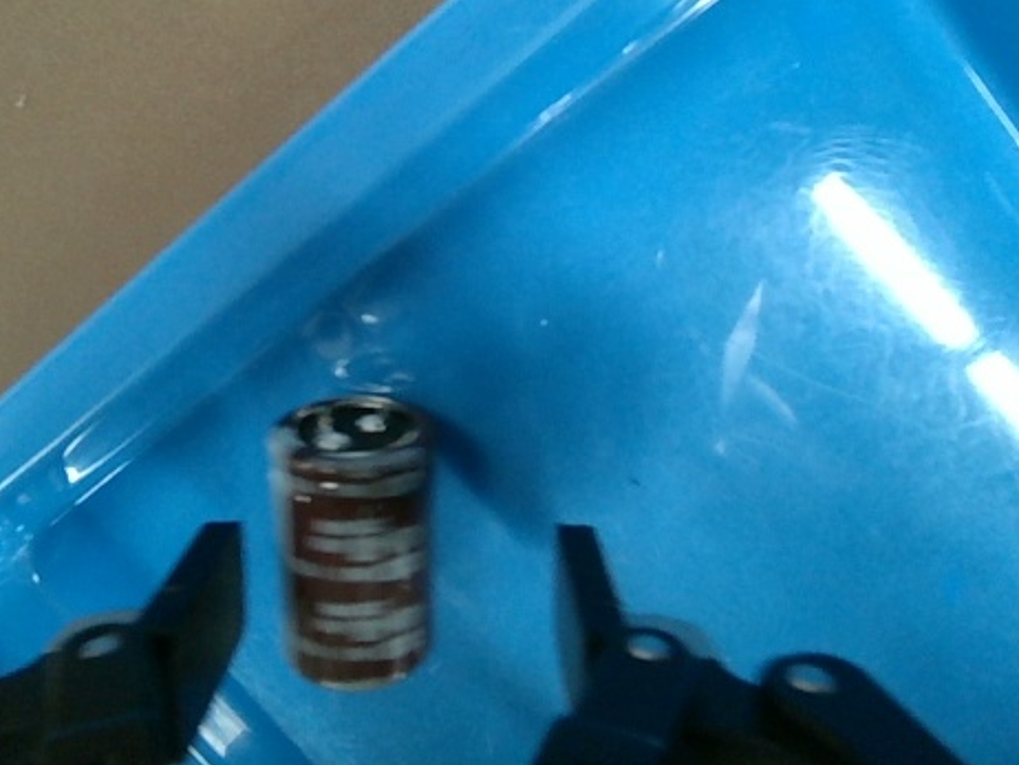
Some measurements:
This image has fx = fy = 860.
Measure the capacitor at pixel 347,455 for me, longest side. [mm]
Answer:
Around 51 millimetres
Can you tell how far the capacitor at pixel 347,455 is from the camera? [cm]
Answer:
Around 14.6 centimetres
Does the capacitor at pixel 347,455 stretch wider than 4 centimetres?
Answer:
No
